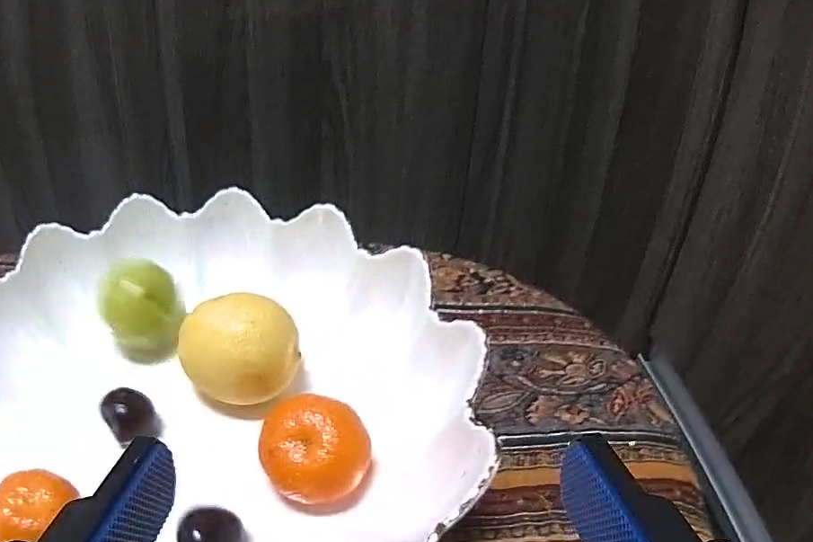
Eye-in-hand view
Operator: What's the minimum gripper opening that fits around the yellow fruit @ 235,340? In inches, please. Return JSON.
Robot: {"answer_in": 2.3}
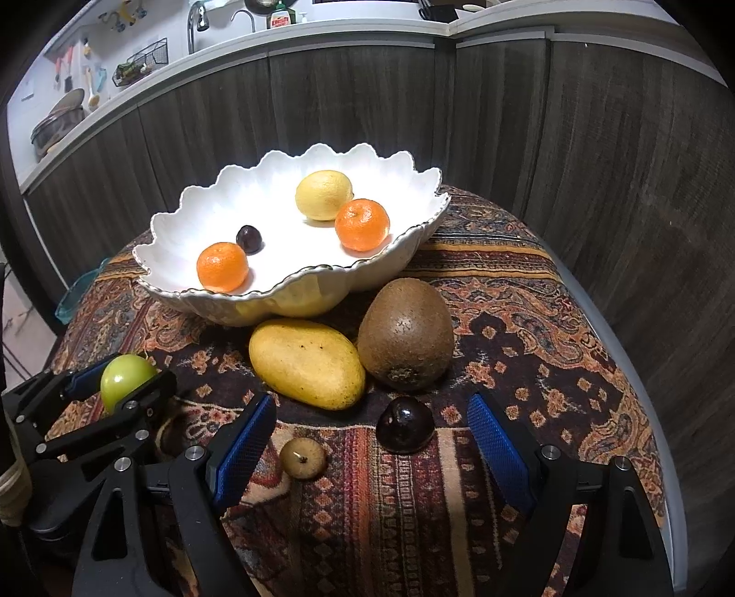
Operator: What's the minimum gripper opening that fits around the kiwi? In inches, please. Return JSON.
Robot: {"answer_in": 2.0}
